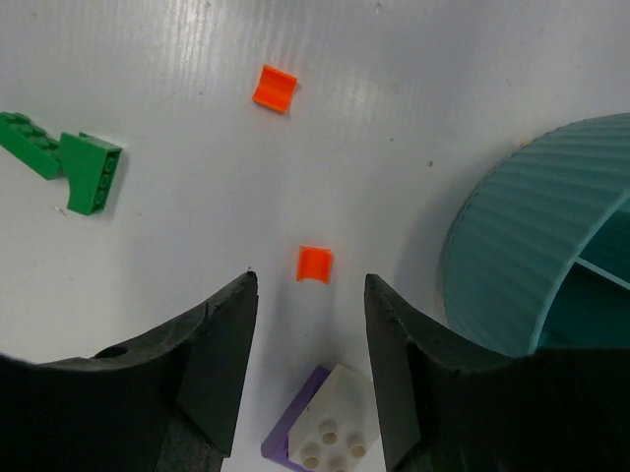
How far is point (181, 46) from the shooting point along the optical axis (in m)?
0.168

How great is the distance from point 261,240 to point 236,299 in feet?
0.260

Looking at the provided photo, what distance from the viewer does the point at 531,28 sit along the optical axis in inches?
6.97

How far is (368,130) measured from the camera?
18.4 centimetres

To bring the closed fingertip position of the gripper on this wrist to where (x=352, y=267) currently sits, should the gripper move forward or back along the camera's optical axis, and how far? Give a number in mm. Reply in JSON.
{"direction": "forward", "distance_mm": 52}

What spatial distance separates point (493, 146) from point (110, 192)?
0.186 m

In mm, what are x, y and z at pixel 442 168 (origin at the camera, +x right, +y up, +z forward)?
(59, 32, 191)

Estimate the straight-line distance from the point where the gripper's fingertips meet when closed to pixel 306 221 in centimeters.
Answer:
5.1

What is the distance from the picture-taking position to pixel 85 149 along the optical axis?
16.3 centimetres

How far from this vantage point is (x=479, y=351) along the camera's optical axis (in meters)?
0.076

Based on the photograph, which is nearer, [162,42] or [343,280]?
[162,42]

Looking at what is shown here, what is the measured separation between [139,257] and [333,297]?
0.100 meters

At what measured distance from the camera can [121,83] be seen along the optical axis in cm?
17.0

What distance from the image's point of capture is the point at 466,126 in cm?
18.7

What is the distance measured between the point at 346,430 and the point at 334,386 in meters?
0.021

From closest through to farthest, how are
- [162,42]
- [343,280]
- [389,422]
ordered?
[389,422], [162,42], [343,280]

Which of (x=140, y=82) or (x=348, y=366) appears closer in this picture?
(x=140, y=82)

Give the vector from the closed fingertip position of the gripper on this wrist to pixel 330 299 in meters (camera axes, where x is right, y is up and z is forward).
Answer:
(0.009, -0.016, 0.056)

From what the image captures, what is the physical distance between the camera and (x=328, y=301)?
0.206 m

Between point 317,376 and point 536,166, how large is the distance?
0.491 feet

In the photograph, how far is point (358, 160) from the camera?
18.7cm

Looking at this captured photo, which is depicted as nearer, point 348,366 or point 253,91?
point 253,91

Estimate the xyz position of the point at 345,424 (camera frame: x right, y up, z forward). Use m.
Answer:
(0.010, -0.090, 0.182)

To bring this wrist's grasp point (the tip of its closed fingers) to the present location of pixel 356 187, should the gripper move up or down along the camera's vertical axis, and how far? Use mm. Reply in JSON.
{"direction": "up", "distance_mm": 41}

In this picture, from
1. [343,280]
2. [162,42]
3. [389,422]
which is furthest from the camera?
[343,280]

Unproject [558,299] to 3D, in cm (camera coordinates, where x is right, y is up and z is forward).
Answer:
(9.9, -2.8, 16.2)

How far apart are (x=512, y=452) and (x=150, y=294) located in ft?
0.628
